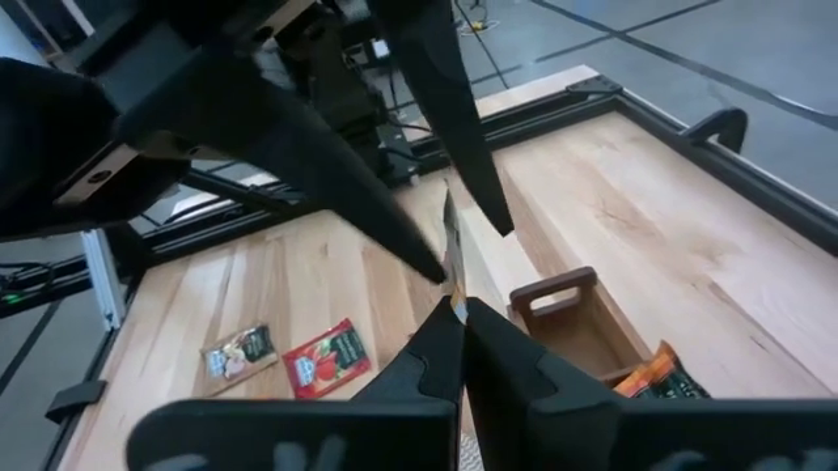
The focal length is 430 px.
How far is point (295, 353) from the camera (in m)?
0.422
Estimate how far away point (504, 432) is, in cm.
6.9
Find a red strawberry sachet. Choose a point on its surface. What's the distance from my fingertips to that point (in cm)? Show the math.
Where the fingertips would meet: at (461, 310), depth ~ 10.9 cm
Red strawberry sachet: at (327, 361), depth ~ 40.4 cm
Ahead = object depth - fingertip depth = 40.4 - 10.9 = 29.5 cm
Right of the fingertips ~ -9.9 cm
Down from the fingertips ~ 9.9 cm
Straight-line distance = sqrt(ahead**2 + right**2 + down**2) = sqrt(29.5**2 + (-9.9)**2 + 9.9**2) = 32.7 cm
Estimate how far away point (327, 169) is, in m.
0.102
